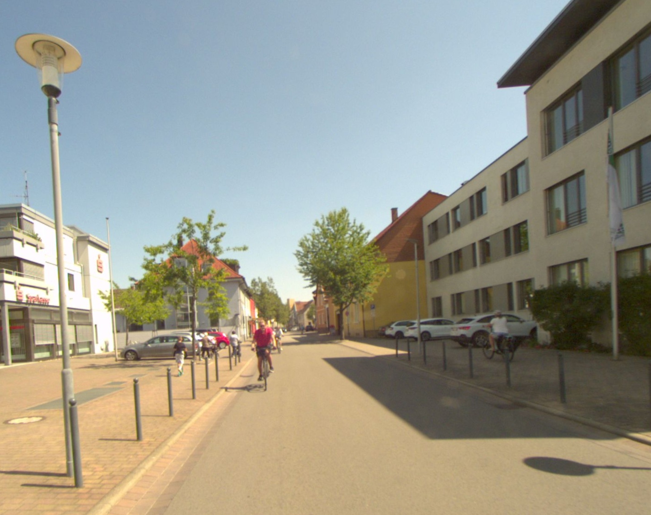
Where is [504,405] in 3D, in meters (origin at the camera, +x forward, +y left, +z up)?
(8.76, -3.53, -3.00)

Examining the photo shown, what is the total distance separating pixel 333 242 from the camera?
38.2m

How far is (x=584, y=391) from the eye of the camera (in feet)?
31.6

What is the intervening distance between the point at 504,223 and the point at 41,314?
2891 centimetres

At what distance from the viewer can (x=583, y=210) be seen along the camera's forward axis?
18354 mm

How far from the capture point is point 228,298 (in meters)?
38.9

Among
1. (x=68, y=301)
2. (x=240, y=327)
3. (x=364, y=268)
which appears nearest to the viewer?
(x=68, y=301)

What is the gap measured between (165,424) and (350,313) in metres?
41.5

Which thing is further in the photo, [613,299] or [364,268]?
[364,268]

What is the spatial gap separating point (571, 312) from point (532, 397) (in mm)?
7603

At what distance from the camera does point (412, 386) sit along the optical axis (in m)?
11.3

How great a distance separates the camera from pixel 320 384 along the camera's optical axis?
39.6ft

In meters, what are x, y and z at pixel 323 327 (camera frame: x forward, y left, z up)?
(70.69, 0.83, -11.77)

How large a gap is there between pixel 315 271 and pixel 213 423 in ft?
105

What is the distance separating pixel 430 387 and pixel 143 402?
24.3 feet

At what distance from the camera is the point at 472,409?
8.43 metres

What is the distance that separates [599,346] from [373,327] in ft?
80.4

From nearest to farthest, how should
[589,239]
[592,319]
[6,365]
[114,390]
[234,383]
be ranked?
[114,390], [234,383], [592,319], [589,239], [6,365]

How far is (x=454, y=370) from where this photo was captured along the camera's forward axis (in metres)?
13.9

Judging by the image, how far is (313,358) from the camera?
20.9 m

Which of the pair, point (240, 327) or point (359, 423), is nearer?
point (359, 423)

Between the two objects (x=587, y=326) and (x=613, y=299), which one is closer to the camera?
(x=613, y=299)

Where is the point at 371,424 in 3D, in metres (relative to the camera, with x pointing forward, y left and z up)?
(7.15, -0.77, -2.89)
